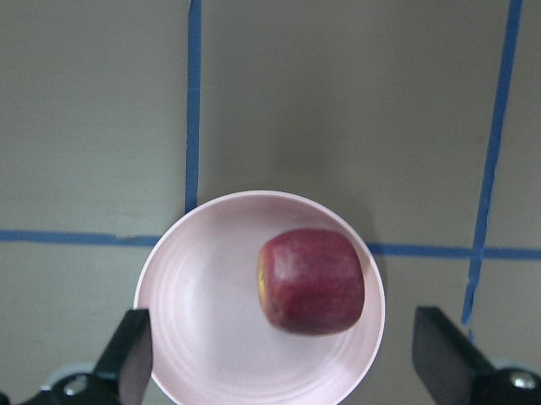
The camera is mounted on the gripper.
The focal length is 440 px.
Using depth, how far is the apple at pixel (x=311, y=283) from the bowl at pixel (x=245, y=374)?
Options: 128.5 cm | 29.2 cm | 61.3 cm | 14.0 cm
14.0 cm
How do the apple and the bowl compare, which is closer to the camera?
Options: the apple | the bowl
the apple
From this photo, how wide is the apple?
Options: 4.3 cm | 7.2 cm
7.2 cm
